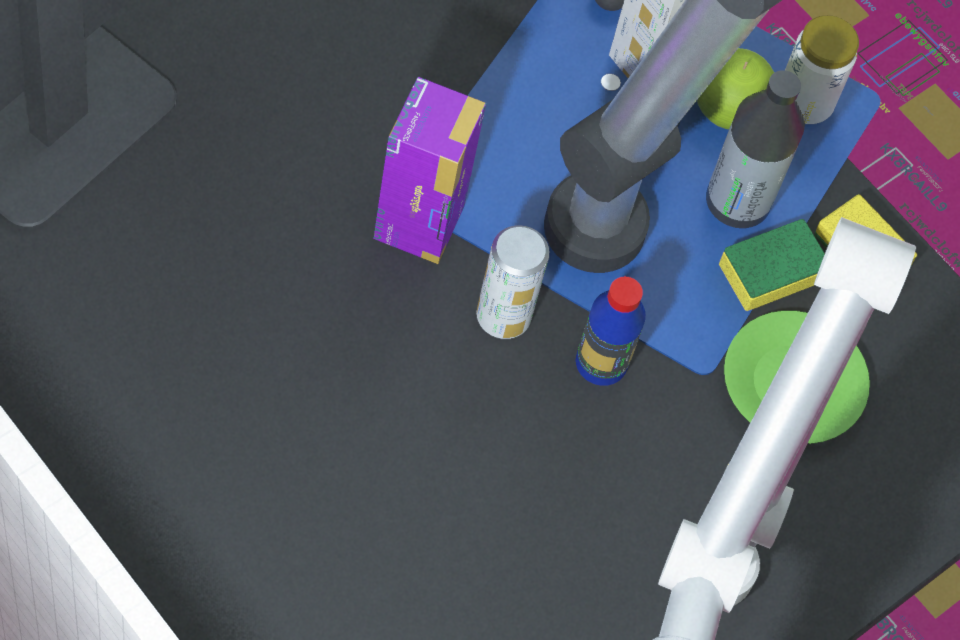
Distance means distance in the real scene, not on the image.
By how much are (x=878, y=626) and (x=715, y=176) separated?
0.972m

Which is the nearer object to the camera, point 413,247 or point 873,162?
point 413,247

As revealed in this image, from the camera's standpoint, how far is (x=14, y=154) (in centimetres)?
238.7

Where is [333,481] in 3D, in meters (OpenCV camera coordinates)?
(-0.135, 0.148, 2.277)

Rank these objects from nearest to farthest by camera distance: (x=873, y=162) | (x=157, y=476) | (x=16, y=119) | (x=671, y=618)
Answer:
(x=671, y=618)
(x=157, y=476)
(x=16, y=119)
(x=873, y=162)

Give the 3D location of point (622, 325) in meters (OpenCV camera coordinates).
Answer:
(0.130, 0.005, 2.257)

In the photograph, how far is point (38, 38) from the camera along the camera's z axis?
7.317 feet

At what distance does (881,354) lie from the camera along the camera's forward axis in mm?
2403

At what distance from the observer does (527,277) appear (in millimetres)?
2253

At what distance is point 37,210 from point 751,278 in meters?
0.687

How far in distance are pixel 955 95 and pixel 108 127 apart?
1572mm

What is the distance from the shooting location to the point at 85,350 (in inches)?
90.95

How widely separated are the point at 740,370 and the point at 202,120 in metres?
0.581

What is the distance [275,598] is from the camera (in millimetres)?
2218

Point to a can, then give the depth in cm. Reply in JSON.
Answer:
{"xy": [512, 281], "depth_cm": 226.0}

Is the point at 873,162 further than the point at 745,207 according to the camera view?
Yes

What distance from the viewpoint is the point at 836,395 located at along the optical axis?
2.370m

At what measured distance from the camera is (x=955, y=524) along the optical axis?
2.327 meters

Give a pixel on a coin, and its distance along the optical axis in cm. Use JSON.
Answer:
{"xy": [610, 82], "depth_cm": 250.8}
